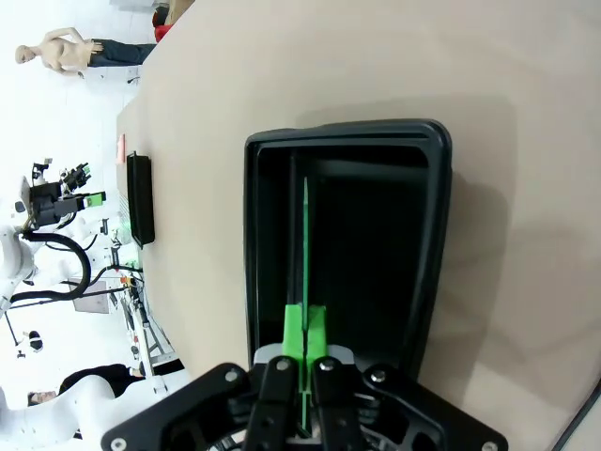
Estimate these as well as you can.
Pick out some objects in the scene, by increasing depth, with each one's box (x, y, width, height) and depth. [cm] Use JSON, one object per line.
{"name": "black plastic bin", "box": [245, 119, 207, 259], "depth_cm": 16.1}
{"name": "black tray", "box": [127, 152, 28, 96], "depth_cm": 56.0}
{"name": "mannequin", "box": [15, 27, 141, 51], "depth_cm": 187.8}

